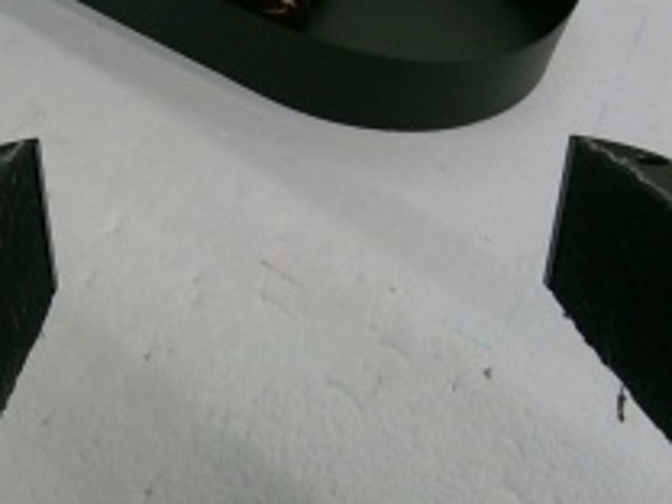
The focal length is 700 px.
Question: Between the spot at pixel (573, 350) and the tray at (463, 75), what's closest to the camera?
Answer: I'd say the spot at pixel (573, 350).

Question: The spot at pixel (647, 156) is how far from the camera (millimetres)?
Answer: About 104 millimetres.

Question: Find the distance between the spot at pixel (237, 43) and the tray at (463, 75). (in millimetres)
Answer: Approximately 74 millimetres.

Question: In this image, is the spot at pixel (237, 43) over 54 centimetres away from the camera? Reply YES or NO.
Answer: NO

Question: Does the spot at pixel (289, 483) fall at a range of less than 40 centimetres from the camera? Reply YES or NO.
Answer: YES

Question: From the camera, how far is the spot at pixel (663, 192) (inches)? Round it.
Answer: Its depth is about 4 inches.

